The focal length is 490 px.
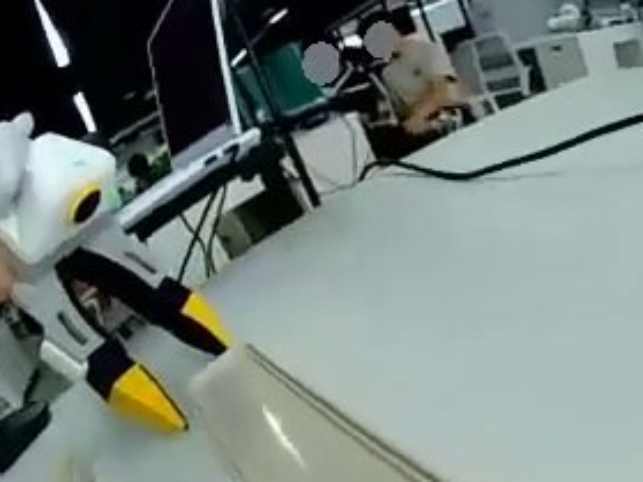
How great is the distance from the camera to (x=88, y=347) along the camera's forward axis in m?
0.258

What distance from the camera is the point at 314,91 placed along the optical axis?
1856 millimetres

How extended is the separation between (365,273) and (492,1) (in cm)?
536.6

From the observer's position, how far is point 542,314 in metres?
0.199

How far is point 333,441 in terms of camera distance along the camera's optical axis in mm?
189

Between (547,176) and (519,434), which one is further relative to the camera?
(547,176)

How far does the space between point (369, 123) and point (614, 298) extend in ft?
7.309

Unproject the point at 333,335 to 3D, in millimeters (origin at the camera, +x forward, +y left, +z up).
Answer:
(277, -6, -54)

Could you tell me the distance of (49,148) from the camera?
0.241 metres

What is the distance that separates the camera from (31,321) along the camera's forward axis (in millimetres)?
268

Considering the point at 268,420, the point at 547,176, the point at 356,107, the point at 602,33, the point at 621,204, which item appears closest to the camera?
the point at 268,420

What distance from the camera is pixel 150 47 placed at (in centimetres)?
77.0

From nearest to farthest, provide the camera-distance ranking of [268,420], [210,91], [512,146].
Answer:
[268,420] → [512,146] → [210,91]

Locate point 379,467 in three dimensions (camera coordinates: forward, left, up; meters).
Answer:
(0.163, -0.019, -0.082)

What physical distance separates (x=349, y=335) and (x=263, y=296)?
15.0cm

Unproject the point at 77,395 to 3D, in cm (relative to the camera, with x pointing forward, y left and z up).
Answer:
(45.0, 26.5, -14.0)

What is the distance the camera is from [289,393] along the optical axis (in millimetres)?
242

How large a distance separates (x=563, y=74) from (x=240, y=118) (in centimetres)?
290.7

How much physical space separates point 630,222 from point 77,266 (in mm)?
334

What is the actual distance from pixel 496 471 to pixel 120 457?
0.244 metres

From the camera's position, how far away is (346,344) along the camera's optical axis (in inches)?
10.23

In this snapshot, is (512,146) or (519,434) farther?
(512,146)

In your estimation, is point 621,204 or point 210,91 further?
point 210,91
